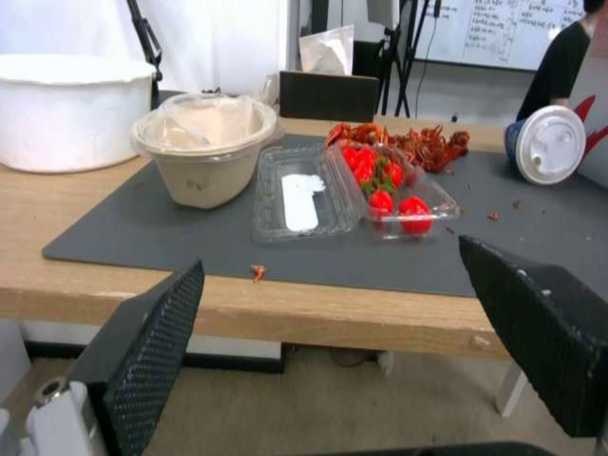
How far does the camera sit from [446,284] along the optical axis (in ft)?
0.846

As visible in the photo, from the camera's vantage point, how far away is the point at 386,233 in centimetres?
30.7

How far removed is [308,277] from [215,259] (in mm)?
85

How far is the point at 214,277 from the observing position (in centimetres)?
25.6

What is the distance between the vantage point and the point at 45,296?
0.234m

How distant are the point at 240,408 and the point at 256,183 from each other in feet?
2.792

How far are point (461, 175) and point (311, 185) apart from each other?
25.8cm

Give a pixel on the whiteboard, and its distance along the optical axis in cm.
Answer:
(507, 29), 226.2 cm

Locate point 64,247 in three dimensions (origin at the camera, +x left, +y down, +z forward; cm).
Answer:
(21.5, 1.2, 27.5)

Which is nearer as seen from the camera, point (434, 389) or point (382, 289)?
point (382, 289)

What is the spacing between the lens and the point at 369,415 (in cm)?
106.8

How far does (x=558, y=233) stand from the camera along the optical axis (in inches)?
13.59

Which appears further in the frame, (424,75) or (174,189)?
(424,75)

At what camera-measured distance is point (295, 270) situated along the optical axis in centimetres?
26.7

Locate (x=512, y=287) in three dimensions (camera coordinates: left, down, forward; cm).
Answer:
(-6.0, 1.2, 8.7)

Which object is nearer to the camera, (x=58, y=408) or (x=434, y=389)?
(x=58, y=408)

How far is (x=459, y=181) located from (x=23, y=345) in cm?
144.7

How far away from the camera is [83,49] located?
30.43 inches
